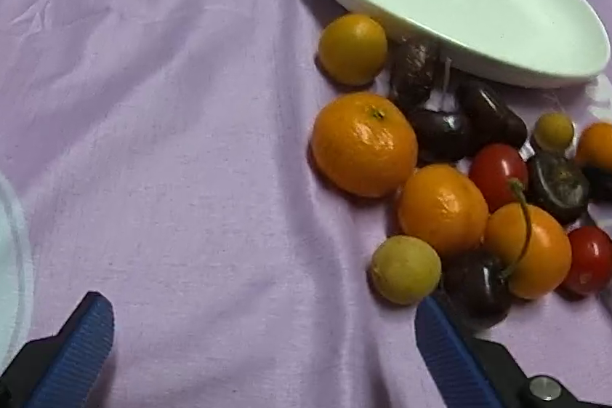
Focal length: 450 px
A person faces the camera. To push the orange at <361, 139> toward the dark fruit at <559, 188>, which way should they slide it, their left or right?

left

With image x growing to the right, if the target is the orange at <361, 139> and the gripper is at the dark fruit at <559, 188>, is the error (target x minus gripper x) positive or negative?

negative

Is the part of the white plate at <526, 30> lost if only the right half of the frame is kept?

no

